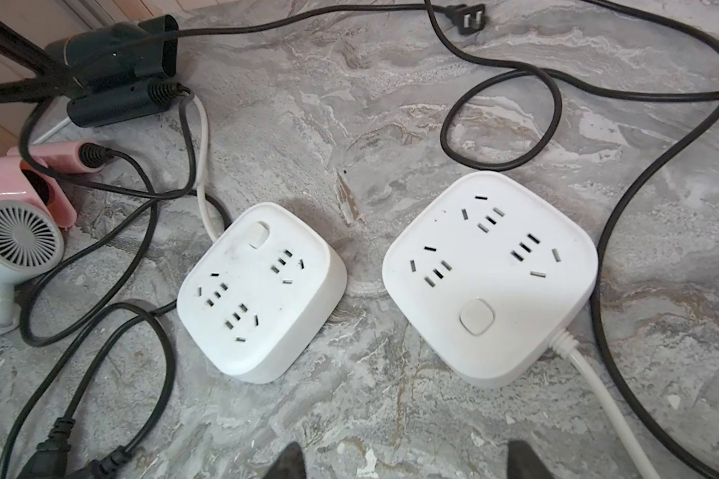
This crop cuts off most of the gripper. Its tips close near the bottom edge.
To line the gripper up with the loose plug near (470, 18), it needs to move 0.05 m to the right.
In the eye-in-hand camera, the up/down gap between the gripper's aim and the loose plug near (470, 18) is 0.11 m up.
